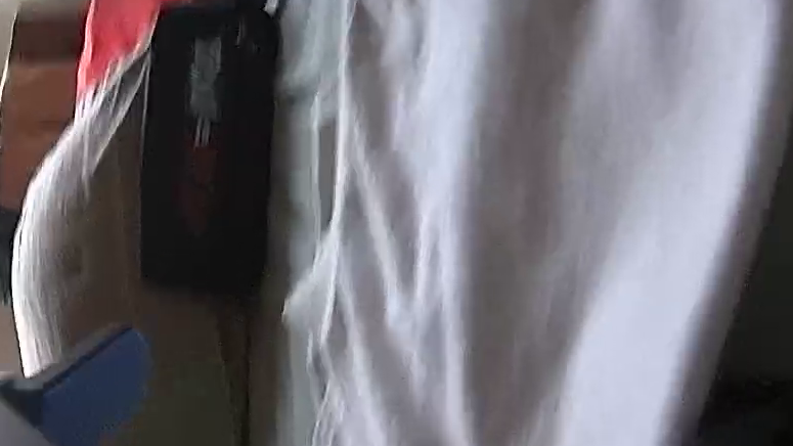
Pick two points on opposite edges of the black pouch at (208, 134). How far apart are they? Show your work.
Actual span ≈ 19.8 cm
Opposite edges: (199, 292), (216, 2)
Span in the image = √((216 - 199)² + (292 - 2)²) = 290 px
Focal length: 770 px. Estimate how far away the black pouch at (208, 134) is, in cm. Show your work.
Depth = focal length × actual span / span in the image = 770 × 19.8 / 290 = 52.6 cm
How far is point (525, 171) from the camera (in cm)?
16.1
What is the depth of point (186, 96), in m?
0.511
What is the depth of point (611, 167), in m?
0.136
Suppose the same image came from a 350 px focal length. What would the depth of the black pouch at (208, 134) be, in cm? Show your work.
Depth = focal length × actual span / span in the image = 350 × 19.8 / 290 = 23.9 cm
